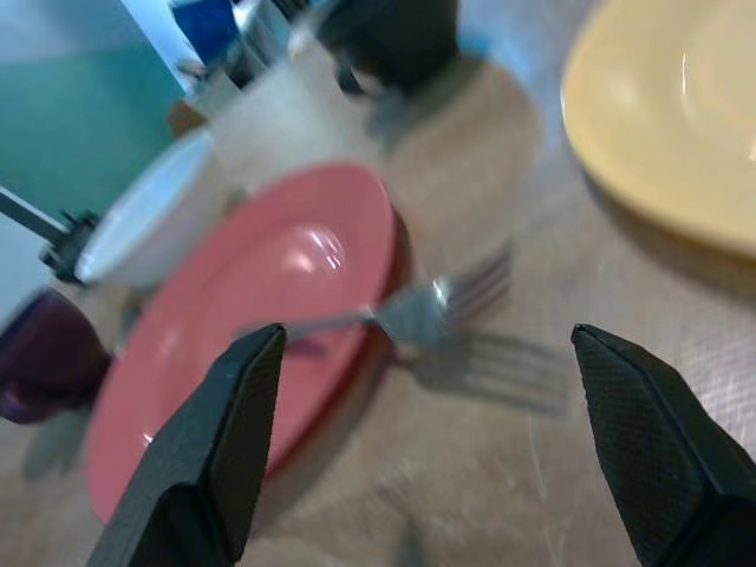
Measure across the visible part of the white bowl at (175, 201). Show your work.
True size ~ 12.1 cm
Opposite edges: (103, 280), (217, 157)
Size in the image = sqrt((217 - 103)**2 + (280 - 157)**2) = 168 px
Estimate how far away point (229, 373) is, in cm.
8.3
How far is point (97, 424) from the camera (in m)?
0.26
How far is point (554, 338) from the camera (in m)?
0.14
